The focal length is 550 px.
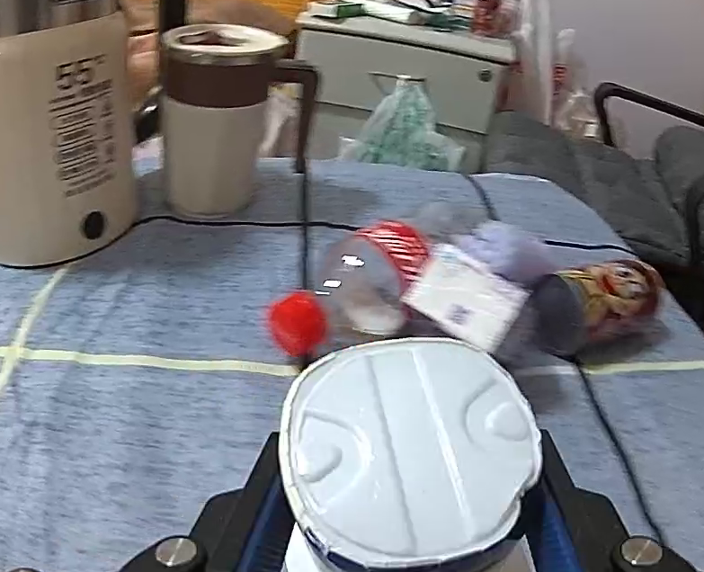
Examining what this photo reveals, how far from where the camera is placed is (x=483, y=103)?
37.00 inches

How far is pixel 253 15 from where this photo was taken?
110.0cm

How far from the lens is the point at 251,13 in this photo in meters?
1.100

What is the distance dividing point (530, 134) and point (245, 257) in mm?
667

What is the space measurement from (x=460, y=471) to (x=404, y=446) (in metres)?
0.010

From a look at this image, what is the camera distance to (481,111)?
3.108 feet

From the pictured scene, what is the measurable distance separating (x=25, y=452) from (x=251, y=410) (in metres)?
0.114

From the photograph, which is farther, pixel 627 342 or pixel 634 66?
pixel 634 66

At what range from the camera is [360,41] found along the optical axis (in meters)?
0.927

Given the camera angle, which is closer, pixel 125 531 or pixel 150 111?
pixel 125 531

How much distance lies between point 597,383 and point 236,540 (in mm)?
278

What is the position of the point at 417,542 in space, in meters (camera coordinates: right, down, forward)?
(0.009, 0.039, 0.078)

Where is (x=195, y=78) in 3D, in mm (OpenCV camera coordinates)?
(-109, -141, 350)

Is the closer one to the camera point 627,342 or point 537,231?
point 627,342

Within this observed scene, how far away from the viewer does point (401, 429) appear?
91mm

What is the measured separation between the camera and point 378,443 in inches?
3.52

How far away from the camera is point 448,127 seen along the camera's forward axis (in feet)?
3.188

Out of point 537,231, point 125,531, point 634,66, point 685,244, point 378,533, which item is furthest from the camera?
point 634,66

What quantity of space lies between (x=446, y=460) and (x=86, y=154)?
32.9 centimetres

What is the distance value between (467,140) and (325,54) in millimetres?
307

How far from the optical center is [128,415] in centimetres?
24.7

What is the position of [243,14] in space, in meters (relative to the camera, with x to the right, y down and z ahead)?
(-0.248, -0.590, 1.091)

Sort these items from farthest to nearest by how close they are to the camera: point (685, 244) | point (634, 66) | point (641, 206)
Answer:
1. point (634, 66)
2. point (641, 206)
3. point (685, 244)
